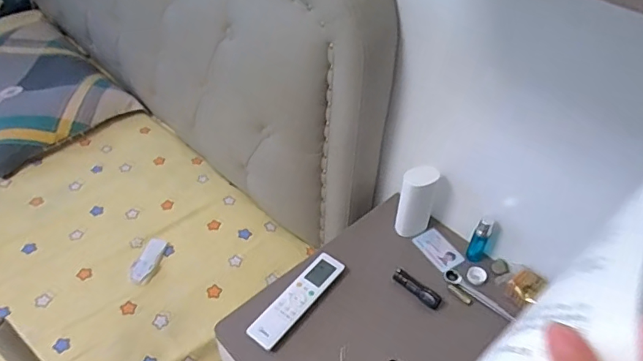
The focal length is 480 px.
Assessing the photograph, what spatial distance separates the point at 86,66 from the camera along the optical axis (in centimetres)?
159.7

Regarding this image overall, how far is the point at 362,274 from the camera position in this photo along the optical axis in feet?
2.706

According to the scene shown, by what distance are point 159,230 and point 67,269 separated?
21.2cm

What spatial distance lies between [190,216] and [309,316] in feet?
1.762

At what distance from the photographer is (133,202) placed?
47.61 inches

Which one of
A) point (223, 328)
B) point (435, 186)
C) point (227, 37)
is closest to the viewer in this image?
point (223, 328)

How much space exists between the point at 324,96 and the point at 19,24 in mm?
1208

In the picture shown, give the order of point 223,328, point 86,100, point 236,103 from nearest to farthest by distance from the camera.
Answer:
point 223,328 < point 236,103 < point 86,100

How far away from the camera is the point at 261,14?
86.9cm

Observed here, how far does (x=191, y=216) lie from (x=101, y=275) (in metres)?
0.241

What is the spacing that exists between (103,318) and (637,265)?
39.27 inches

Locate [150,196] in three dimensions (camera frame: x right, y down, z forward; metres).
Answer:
(-0.438, 0.040, 1.229)

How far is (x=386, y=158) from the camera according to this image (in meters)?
0.961

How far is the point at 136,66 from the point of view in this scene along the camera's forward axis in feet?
4.752

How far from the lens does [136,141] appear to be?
1.356 m

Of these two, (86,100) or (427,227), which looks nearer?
(427,227)

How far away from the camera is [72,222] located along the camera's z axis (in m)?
1.152

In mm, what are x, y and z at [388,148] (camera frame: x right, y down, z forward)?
(131, -63, 942)

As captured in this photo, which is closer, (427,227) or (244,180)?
(427,227)

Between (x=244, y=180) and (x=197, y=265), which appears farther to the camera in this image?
(x=244, y=180)

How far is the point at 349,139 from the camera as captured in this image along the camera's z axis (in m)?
0.872

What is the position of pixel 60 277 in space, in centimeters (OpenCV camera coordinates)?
(-57.3, 21.3, 105.5)

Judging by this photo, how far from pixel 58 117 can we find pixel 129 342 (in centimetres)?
71.6
